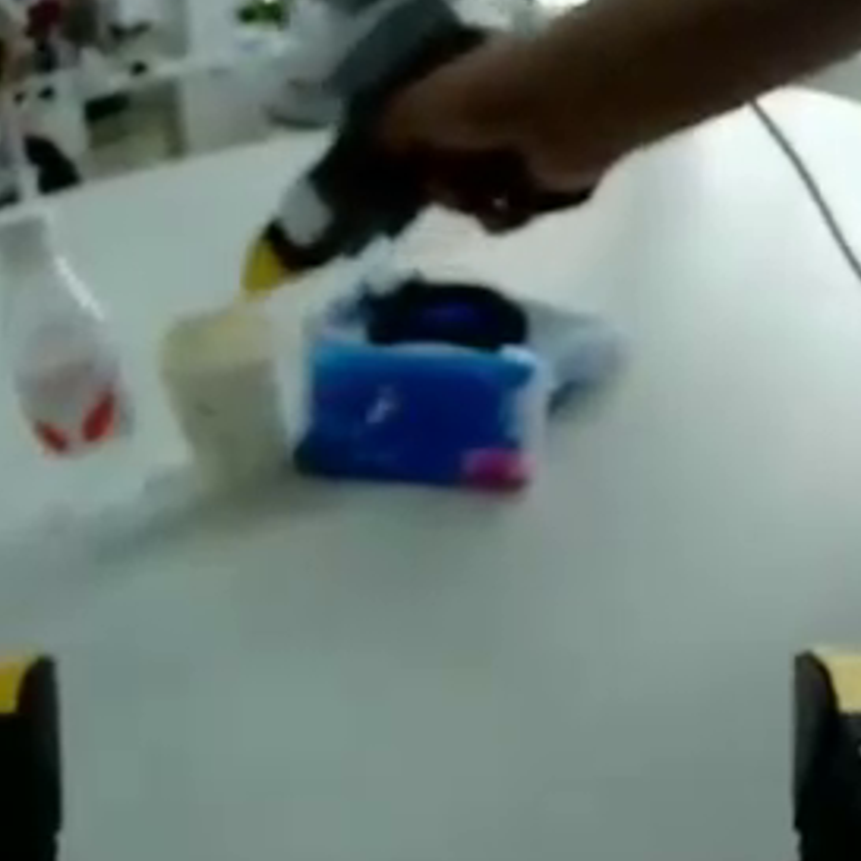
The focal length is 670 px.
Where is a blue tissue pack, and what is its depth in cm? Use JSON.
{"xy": [436, 380], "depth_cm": 36.9}
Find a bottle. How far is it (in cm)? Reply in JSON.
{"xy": [64, 380], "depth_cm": 27.5}
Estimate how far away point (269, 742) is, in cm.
23.1
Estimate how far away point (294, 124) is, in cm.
285.7
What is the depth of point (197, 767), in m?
0.22
